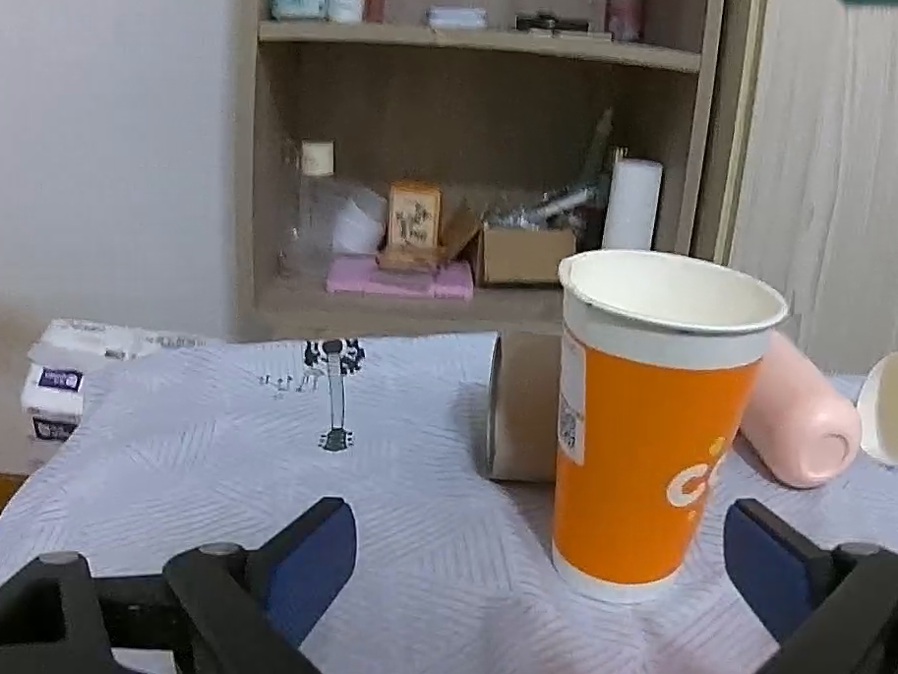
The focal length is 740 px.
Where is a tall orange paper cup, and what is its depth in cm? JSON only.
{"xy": [662, 337], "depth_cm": 24.6}
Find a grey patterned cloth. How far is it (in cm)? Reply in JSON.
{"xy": [454, 608], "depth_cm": 29.1}
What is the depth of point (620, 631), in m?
0.29
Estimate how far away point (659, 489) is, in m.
0.28
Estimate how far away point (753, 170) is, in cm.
72.6
